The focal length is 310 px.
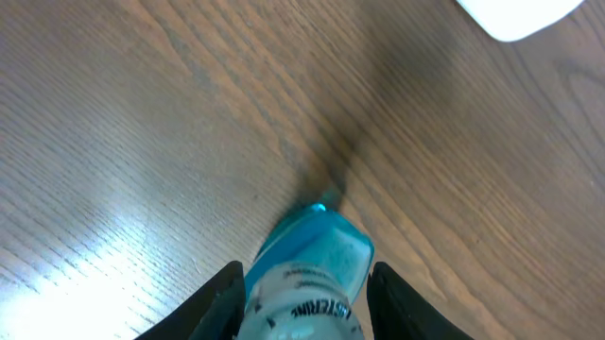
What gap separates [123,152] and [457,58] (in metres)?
0.278

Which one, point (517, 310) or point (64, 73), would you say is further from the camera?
point (517, 310)

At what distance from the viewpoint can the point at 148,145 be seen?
0.218 m

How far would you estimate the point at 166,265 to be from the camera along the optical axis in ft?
0.741

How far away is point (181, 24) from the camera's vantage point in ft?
0.712

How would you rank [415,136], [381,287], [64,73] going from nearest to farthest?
[381,287]
[64,73]
[415,136]

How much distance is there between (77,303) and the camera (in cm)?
21.5

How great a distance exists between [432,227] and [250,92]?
19.3 centimetres

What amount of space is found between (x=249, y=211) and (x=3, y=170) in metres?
0.163

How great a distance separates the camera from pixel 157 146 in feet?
0.719

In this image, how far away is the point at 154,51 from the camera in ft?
0.704

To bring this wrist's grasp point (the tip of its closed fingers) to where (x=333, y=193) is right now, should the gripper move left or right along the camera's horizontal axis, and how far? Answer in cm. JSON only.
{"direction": "right", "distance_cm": 2.4}

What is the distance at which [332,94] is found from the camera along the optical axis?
0.244 meters

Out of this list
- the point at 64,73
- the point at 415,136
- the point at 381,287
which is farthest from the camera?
the point at 415,136

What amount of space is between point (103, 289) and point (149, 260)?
37 mm

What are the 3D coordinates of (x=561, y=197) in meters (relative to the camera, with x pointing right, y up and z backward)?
(0.254, -0.027, -0.300)

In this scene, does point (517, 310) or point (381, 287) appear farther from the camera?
point (517, 310)

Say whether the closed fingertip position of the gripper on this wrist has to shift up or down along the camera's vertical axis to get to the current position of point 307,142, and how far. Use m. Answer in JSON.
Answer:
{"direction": "up", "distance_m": 0.056}

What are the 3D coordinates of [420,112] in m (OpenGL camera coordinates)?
(0.099, 0.049, -0.261)

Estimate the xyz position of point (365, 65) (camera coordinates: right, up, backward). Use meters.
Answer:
(0.049, 0.085, -0.247)

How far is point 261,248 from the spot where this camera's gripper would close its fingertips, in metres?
0.148

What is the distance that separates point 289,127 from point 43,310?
0.215 metres

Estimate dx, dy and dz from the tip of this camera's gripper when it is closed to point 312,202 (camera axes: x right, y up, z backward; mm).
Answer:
(8, 8, -151)

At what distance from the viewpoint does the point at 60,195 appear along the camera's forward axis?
20.8cm

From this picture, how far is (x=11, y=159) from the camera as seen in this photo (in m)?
0.201

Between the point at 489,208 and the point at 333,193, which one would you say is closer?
the point at 333,193

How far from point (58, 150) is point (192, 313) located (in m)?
0.206
